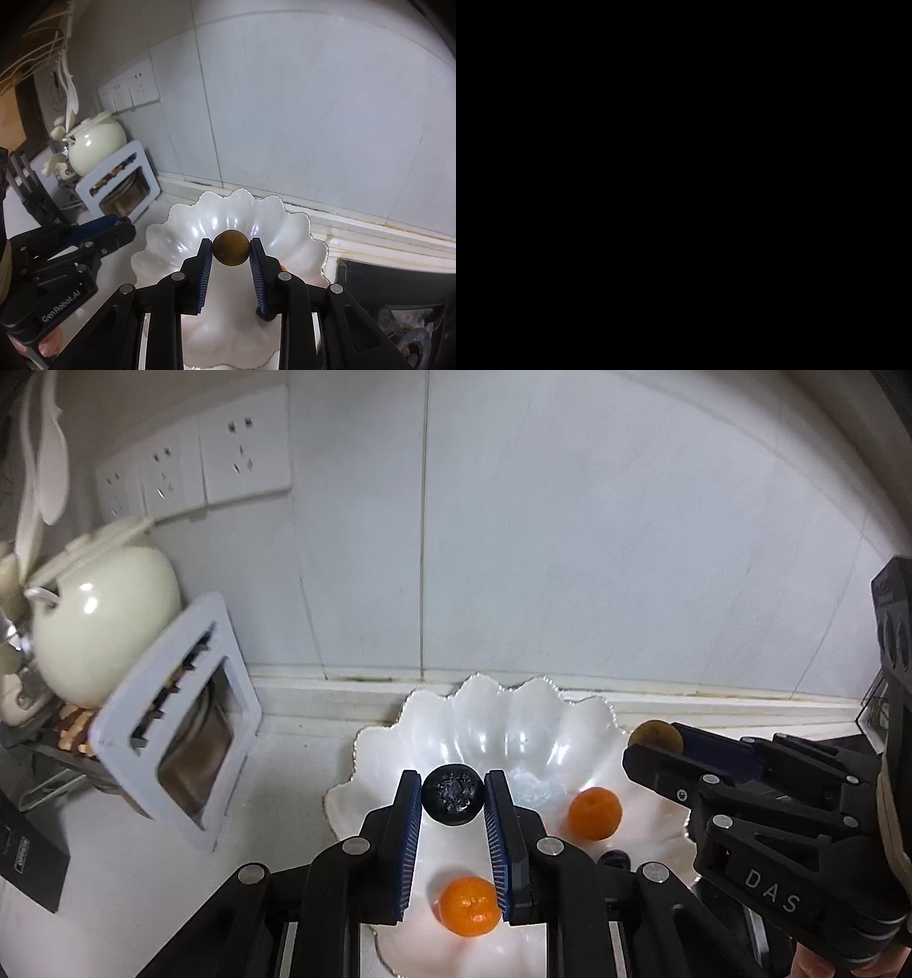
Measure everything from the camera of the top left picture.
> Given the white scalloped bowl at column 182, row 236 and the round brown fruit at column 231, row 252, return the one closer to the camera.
The round brown fruit.
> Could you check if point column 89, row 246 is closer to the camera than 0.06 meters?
No.
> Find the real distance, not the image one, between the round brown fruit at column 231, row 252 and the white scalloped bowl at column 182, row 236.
0.211 meters.
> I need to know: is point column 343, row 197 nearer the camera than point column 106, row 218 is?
No.
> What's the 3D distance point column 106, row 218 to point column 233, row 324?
0.213 meters.
